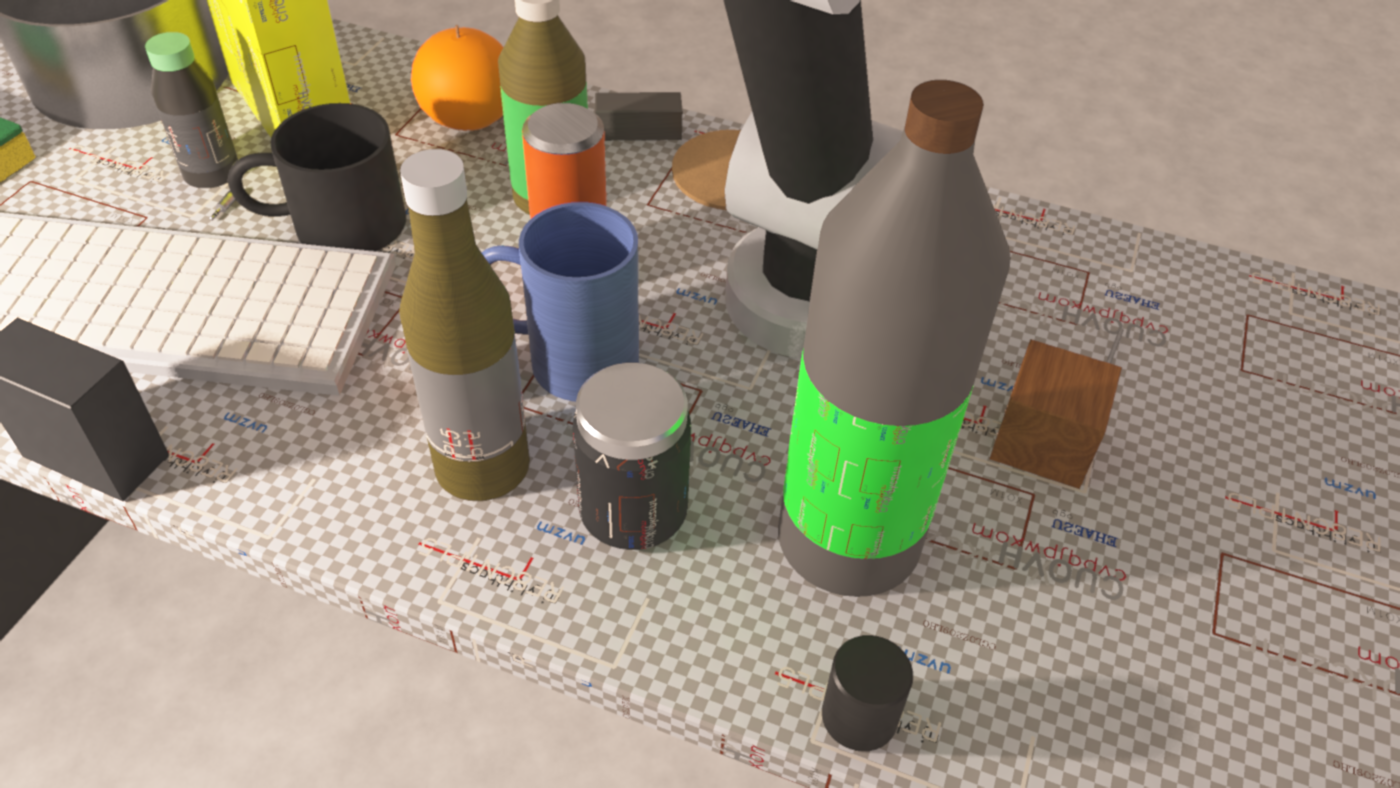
is the bottle at column 460, row 339 over 10 cm wide
(yes/no)

no

Longest visible extent of the jar at column 632, row 455 in cm? Round it. Digits only.

11

What's the actual width across the jar at column 632, row 455 in cm? Round it. Digits only.

6

ok so the mug at column 576, row 308 and the bottle at column 460, row 339, which one is further away from the camera in this shot

mug

